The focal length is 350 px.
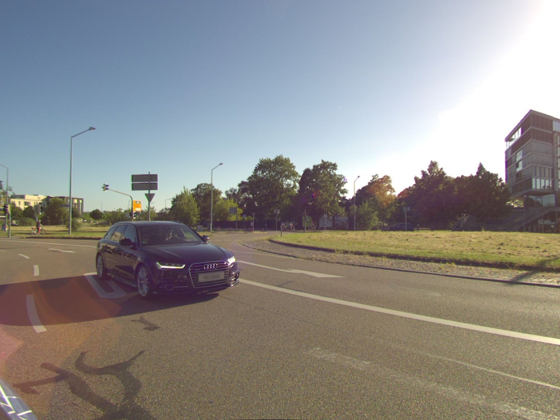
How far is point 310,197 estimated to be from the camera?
255ft

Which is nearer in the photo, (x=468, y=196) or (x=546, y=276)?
(x=546, y=276)

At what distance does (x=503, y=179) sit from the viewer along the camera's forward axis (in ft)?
203

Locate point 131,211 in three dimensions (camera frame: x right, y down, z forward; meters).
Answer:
(-21.22, 0.23, 49.41)

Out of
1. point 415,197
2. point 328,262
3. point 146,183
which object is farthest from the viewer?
point 415,197

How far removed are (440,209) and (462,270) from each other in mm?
58983

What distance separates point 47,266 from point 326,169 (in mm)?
69800

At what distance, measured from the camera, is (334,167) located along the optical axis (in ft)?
260

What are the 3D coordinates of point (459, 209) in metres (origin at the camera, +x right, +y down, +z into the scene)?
(32.27, -0.12, 63.41)

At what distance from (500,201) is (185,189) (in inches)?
2158

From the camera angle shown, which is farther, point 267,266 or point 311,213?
point 311,213

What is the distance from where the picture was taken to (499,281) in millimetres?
8171

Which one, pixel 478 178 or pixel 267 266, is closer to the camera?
pixel 267 266

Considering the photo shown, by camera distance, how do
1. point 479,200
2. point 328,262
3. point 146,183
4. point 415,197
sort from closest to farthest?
point 328,262 < point 146,183 < point 479,200 < point 415,197

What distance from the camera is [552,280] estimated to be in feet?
25.8

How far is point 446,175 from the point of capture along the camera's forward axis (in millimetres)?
66193

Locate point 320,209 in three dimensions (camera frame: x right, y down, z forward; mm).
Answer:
(9104, -187, 79299)

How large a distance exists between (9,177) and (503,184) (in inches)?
3167

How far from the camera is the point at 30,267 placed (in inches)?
451

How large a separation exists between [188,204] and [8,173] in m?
26.6

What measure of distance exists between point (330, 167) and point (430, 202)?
2337cm

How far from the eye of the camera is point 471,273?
30.2 ft

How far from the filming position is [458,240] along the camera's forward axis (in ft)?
67.0
